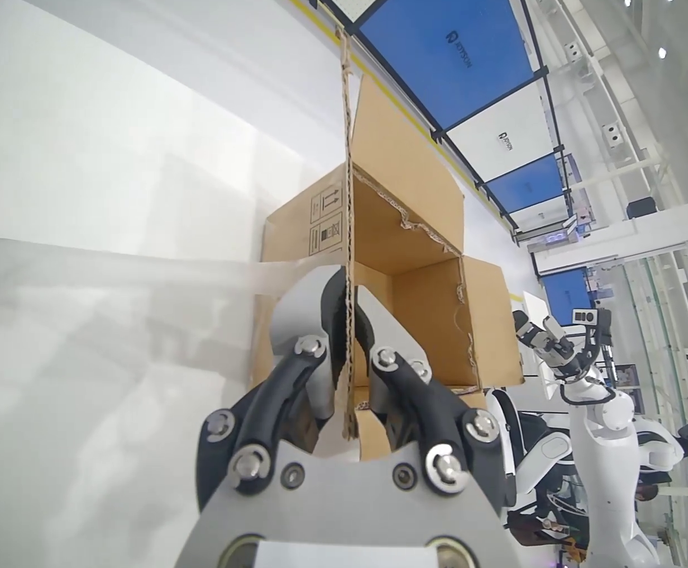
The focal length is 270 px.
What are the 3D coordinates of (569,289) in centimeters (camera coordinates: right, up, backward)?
(506.3, -12.0, -570.7)

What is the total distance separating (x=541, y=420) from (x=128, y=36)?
9.680 feet

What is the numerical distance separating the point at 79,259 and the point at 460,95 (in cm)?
308.8

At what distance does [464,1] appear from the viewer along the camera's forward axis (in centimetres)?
167.6

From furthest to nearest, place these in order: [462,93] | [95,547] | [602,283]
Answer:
1. [602,283]
2. [462,93]
3. [95,547]

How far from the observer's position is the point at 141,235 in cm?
26.8

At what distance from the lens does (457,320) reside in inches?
16.82

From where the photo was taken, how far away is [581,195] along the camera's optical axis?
5.606 meters

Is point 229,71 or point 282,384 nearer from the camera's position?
point 282,384

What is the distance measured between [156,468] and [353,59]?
98.92 inches

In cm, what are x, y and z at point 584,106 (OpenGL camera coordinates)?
(537.9, 398.9, -541.9)

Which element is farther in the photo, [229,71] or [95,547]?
[229,71]

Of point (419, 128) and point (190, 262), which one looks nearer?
point (190, 262)

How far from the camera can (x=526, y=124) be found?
273.5 cm

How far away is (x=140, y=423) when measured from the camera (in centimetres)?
23.2

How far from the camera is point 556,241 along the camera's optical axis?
571.9 cm

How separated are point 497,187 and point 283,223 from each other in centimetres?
445.2

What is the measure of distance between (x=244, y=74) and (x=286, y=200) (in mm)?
1171

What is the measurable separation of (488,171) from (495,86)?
1328mm

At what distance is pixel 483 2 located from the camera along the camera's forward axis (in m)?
1.670

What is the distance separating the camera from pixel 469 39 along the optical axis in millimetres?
1932

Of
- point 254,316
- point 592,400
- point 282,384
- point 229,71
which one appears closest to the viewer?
point 282,384

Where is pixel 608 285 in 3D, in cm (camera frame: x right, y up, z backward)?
(718.3, -5.1, -669.4)
